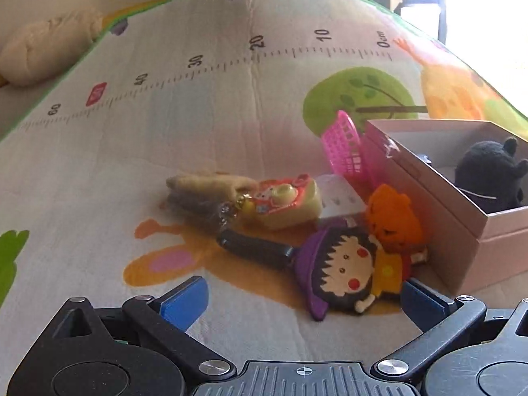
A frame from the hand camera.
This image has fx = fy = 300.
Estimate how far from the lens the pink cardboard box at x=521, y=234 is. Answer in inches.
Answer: I'd estimate 6.9 inches.
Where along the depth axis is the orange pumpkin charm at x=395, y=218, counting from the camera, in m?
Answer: I'd estimate 0.218 meters.
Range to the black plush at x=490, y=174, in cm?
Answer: It's about 24.8 centimeters away.
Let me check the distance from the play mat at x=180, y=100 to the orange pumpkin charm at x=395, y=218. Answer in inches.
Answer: Around 13.1 inches.
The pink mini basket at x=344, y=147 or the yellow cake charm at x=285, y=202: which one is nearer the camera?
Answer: The yellow cake charm is in front.
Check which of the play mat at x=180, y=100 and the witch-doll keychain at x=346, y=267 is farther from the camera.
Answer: The play mat is further.
